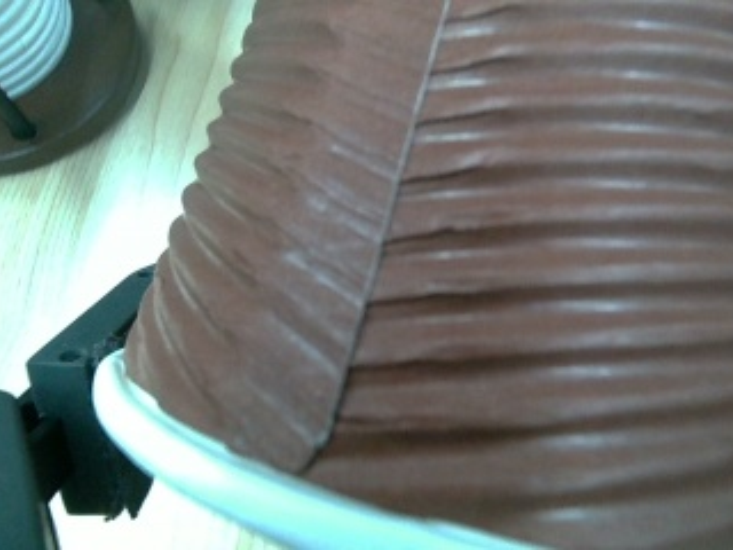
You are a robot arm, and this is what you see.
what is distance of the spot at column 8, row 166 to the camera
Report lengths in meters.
around 0.174m
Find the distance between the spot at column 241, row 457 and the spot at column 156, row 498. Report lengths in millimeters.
around 128mm
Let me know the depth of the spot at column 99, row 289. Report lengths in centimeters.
around 17.4cm
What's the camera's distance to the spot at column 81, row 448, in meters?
around 0.069m
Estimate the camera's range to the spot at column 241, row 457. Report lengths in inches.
around 2.2in
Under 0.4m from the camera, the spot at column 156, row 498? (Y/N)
Y
